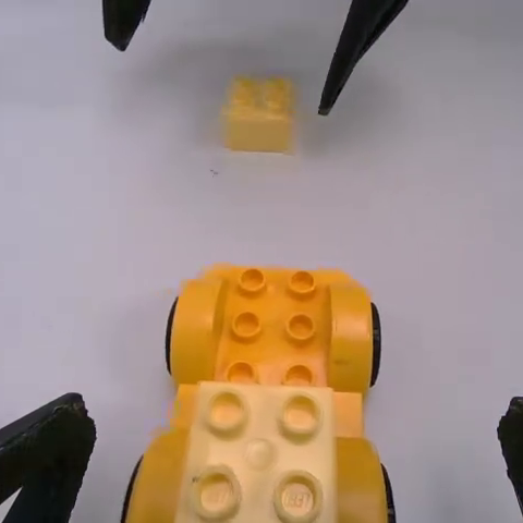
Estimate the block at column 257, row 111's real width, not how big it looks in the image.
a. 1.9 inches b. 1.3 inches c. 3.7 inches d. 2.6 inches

b. 1.3 inches

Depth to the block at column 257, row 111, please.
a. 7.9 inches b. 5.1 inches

a. 7.9 inches

